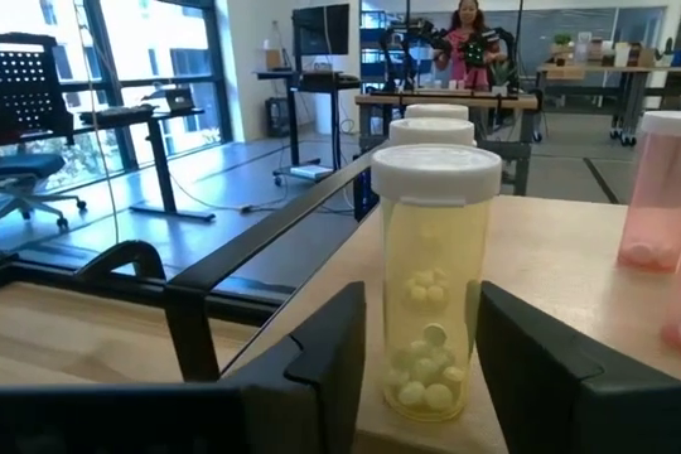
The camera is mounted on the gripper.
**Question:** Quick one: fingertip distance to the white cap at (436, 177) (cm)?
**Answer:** Approximately 4.2cm.

